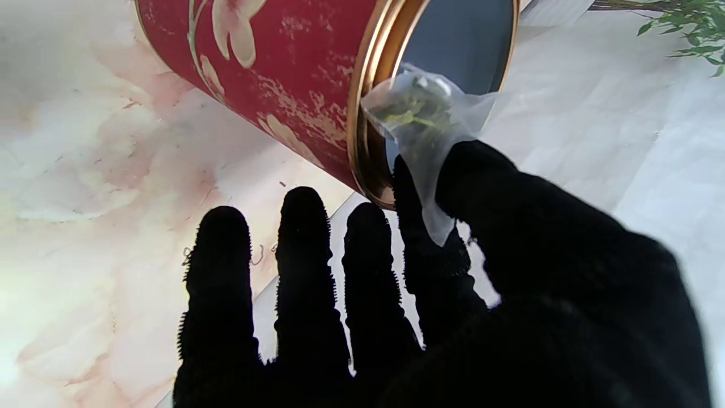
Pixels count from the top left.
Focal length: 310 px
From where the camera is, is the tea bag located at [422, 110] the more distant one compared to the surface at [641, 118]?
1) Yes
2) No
2
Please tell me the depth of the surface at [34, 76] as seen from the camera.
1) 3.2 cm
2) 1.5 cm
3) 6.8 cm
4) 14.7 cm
4
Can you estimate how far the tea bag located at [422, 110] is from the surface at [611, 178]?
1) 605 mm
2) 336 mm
2
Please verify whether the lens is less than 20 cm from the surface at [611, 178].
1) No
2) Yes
1
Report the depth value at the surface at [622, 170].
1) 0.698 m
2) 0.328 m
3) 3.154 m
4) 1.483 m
2
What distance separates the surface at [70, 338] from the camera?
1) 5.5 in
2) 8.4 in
2
